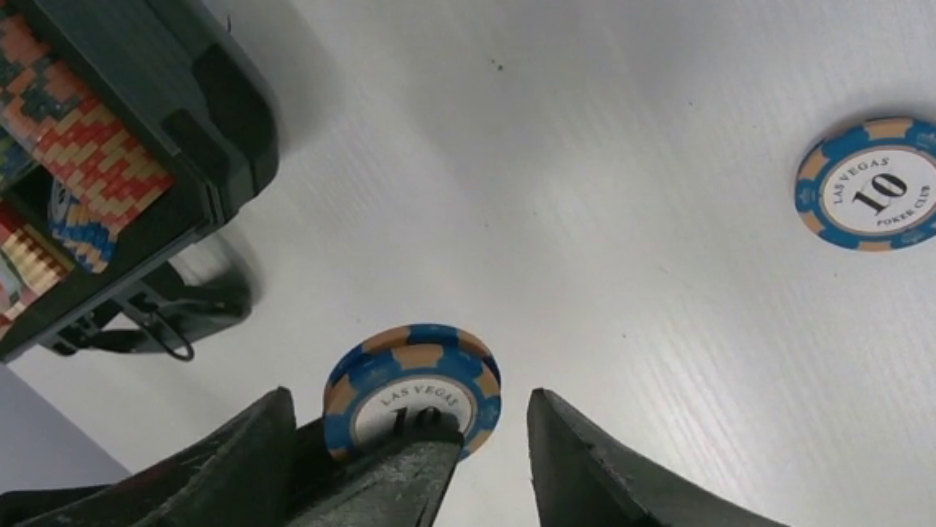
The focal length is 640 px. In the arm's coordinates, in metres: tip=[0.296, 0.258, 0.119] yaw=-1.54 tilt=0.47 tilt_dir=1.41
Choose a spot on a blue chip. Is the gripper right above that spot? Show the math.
Blue chip: pixel (874, 192)
Where the gripper would land: (412, 400)
Offset right in the image ≈ 0.088 m
Offset up in the image ≈ 0.024 m
Image right, in the arm's axes = (cos(yaw), sin(yaw)) = (cos(-1.54), sin(-1.54)) = (0.031, -1.000)
Image up, in the arm's axes = (-sin(yaw), cos(yaw)) = (1.000, 0.031)
Move = offset right × image right + offset up × image up = 0.088 × (0.031, -1.000) + 0.024 × (1.000, 0.031) = (0.027, -0.087) m
New position = tip + move = (0.296, 0.258) + (0.027, -0.087) = (0.323, 0.171) m
Length of the move = √(0.027² + (-0.087)²) = 0.091 m
Lined up (within 0.02 m)? 0.091 ≥ 0.02, so no
